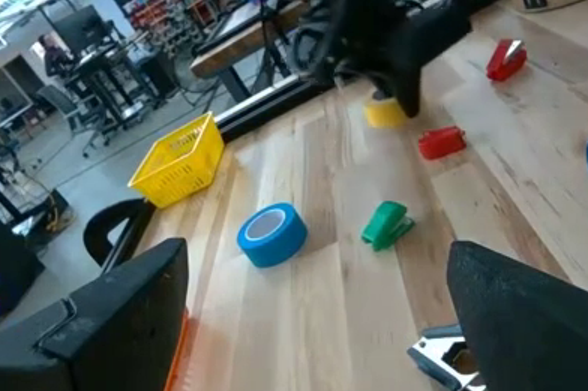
What's the distance from my viewpoint to the blue tape roll at (x=272, y=234)?
(1) 22.2 centimetres
(2) 68.7 centimetres
(3) 39.1 centimetres
(3)
Determine whether the gripper is lined up with the blue tape roll at (x=272, y=234) to a tolerance of 4.8 centimetres.
(1) Yes
(2) No
(2)
